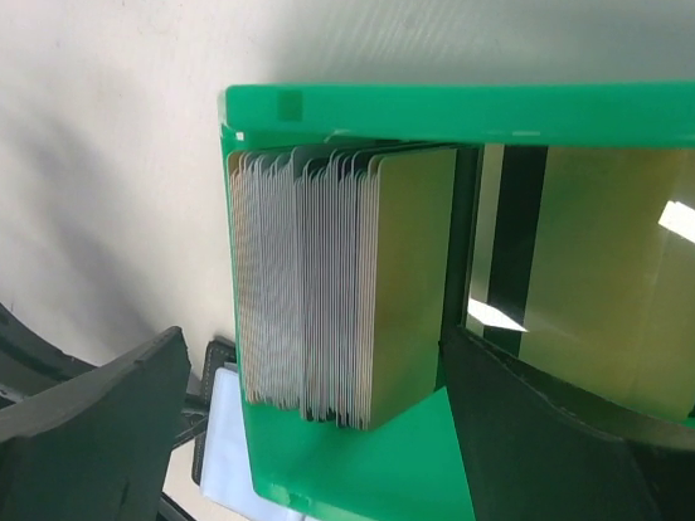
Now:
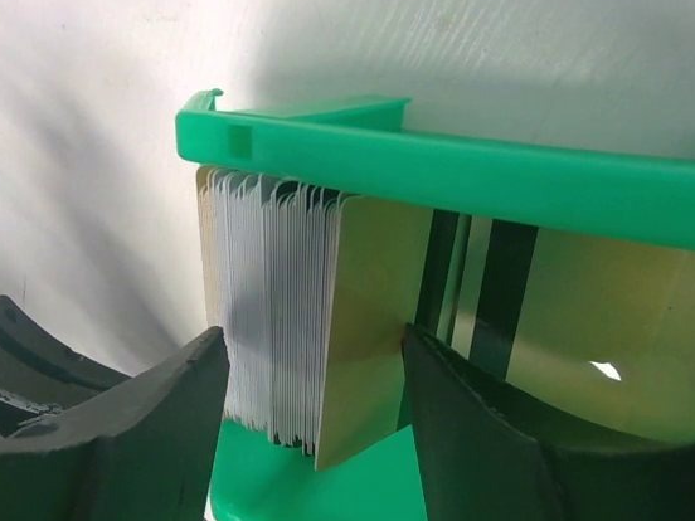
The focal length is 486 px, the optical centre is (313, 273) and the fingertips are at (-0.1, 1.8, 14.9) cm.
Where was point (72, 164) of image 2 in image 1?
[62, 179]
